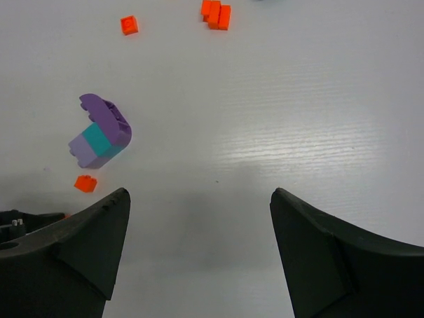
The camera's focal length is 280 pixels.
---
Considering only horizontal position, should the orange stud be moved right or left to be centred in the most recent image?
right
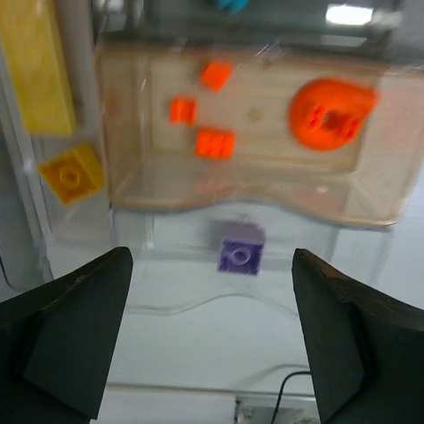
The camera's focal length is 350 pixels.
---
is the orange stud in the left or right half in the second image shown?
right
